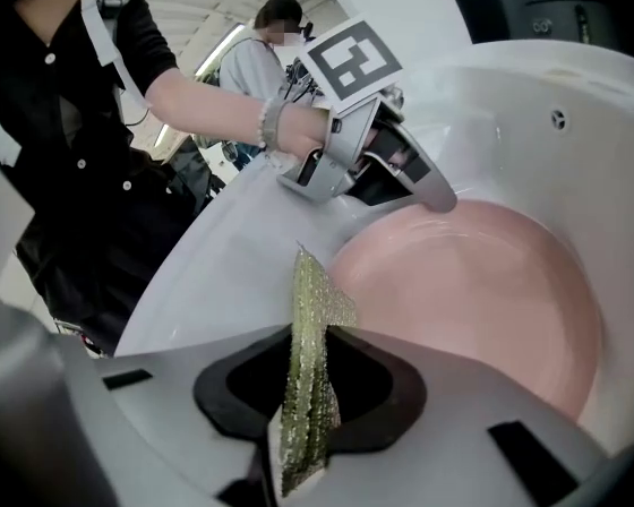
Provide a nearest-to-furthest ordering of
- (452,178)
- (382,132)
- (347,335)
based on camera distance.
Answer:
(347,335)
(382,132)
(452,178)

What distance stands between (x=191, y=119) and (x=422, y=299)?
34.9 cm

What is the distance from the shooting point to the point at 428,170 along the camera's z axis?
0.398ft

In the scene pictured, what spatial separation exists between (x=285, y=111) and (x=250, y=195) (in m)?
0.10

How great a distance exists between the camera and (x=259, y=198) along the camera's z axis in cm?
16.4

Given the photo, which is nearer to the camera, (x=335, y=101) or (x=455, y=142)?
(x=335, y=101)

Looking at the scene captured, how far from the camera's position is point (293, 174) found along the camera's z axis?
18.0 centimetres

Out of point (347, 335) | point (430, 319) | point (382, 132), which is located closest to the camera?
point (347, 335)

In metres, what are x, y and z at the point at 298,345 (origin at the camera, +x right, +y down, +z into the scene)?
(-0.011, 0.053, 0.092)

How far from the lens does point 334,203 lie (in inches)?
9.46

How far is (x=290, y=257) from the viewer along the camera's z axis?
167mm

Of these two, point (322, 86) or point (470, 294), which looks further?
point (470, 294)

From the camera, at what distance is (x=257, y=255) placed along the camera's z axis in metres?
0.14

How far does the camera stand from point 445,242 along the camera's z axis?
15.7cm

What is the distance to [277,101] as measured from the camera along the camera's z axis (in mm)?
146

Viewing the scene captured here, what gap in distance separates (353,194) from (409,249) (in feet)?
0.32

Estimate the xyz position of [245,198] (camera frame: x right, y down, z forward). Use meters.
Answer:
(-0.072, -0.054, 0.156)

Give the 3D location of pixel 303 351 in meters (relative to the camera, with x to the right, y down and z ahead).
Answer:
(-0.007, 0.056, 0.090)

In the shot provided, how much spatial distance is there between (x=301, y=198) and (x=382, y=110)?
130 mm

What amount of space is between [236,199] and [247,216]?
0.02 m

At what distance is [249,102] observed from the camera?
5.83 inches

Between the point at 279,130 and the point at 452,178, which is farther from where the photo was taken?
the point at 452,178

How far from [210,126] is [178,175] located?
0.326 ft
